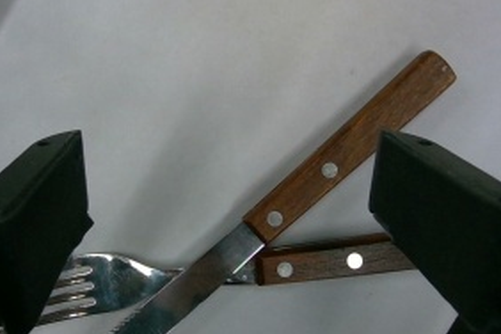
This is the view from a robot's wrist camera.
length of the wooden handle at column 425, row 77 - 96 mm
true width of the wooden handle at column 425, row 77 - 15 mm
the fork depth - 152 mm
